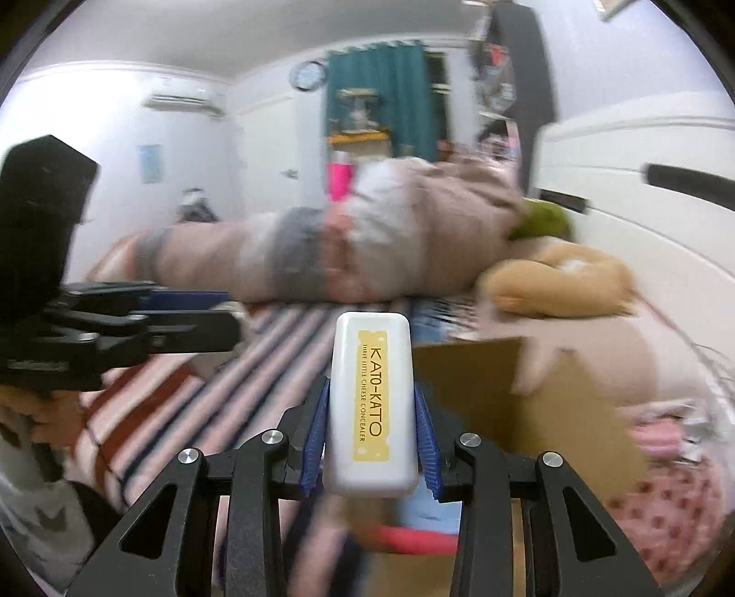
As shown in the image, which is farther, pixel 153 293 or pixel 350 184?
pixel 350 184

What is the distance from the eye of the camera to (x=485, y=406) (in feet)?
0.83

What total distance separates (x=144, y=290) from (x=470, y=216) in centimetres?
61.7

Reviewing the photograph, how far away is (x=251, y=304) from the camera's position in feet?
2.52

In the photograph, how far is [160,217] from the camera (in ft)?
6.69

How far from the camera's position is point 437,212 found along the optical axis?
591 mm

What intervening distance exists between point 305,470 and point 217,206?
11.268 ft

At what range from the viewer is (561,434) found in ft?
0.55

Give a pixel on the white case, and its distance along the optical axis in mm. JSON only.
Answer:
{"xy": [371, 409], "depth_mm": 102}

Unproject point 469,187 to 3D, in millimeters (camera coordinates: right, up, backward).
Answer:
(254, 313, -618)

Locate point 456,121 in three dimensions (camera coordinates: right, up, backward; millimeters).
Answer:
(928, 1972, -2313)

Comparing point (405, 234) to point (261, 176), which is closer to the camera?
point (405, 234)

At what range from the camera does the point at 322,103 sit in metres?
2.46

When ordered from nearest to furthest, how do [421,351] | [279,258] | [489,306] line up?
[421,351], [489,306], [279,258]

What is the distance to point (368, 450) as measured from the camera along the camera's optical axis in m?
0.09

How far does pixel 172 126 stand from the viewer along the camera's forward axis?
1.88m

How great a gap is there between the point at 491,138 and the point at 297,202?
7.310ft

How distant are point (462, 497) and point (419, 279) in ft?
2.10
